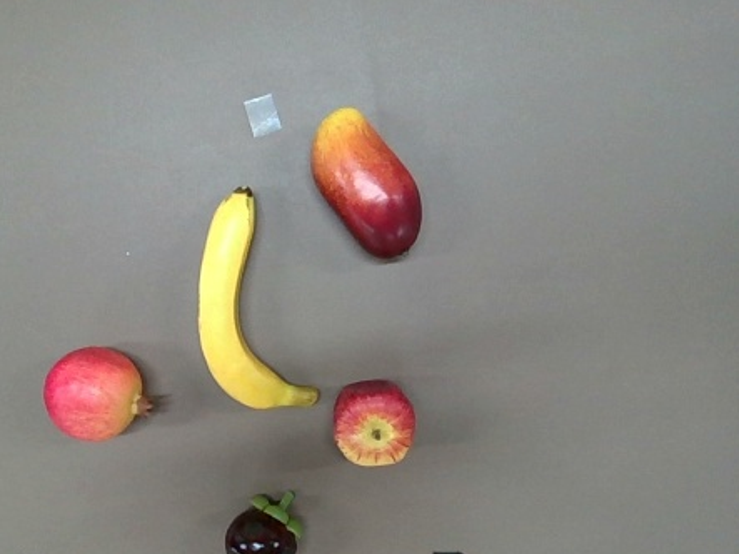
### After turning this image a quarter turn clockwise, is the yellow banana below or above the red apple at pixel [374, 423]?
above

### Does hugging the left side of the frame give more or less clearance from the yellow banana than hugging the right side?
less

